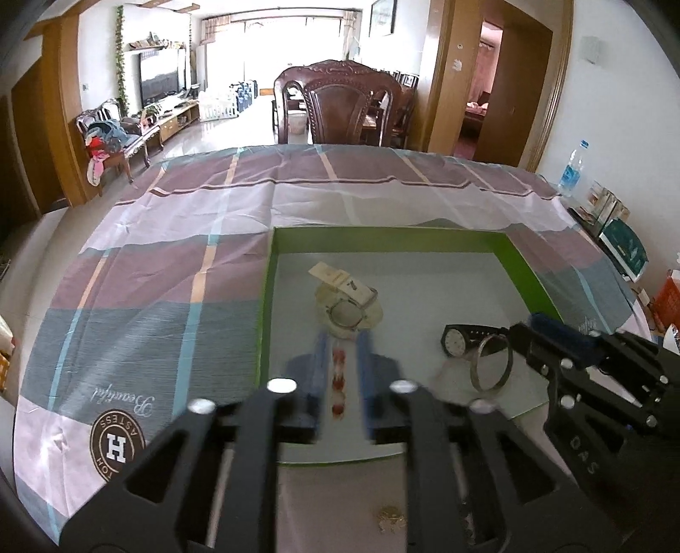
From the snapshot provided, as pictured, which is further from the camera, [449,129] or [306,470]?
[449,129]

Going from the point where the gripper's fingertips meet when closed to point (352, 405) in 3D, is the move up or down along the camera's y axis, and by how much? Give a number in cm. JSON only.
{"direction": "down", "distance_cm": 7.8}

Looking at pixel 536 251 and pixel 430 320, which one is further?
pixel 536 251

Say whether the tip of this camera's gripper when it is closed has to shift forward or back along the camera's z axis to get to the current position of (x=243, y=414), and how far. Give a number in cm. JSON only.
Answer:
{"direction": "back", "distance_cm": 6.9}

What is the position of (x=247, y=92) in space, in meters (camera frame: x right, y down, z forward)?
(-1.707, -3.244, 3.766)

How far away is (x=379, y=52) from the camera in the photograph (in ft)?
9.307

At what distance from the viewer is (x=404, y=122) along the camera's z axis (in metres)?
2.183

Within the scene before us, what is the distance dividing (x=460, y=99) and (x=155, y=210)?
2.232 meters

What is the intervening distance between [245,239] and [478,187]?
0.510 metres

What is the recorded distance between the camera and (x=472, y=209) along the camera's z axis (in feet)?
1.489

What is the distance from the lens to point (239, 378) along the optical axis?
0.677 ft

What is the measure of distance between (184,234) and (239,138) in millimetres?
3130

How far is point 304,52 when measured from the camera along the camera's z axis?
3791 millimetres

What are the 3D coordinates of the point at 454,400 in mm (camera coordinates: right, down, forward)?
(105, 121, 203)

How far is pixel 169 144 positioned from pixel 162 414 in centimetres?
389.8

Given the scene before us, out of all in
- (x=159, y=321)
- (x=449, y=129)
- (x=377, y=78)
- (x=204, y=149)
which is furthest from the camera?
(x=204, y=149)

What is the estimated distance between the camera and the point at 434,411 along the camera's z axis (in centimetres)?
6.3

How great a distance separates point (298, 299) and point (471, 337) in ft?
0.584

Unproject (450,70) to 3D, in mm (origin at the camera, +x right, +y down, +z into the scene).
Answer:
(869, -1570, 1477)

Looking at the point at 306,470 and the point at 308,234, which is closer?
the point at 306,470

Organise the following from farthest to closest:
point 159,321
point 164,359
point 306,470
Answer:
point 159,321 → point 164,359 → point 306,470

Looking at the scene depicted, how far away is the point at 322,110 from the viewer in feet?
2.589

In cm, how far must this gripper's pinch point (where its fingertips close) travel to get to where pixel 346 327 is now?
10.6

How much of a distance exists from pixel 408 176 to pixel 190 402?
0.536 m

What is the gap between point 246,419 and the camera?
0.196 feet

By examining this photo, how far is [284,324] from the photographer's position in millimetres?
249

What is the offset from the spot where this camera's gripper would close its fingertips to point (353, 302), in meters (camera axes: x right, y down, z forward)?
(0.011, -0.008, 0.078)
